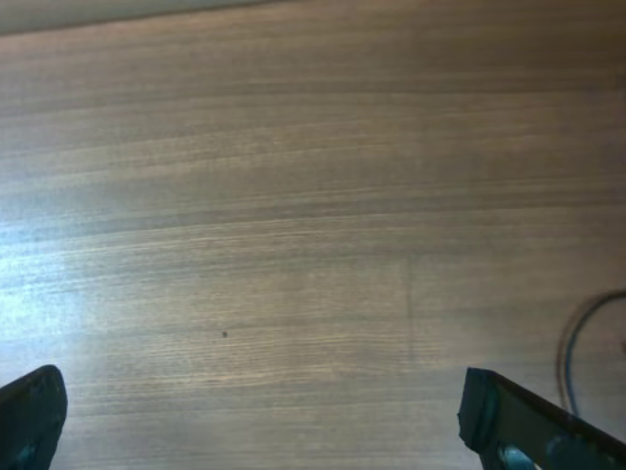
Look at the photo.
3D dist pixel (616, 310) to pixel (444, 394)	7.0in
range pixel (188, 172) to pixel (521, 191)	12.8in
depth reading for pixel (582, 229)	16.8in
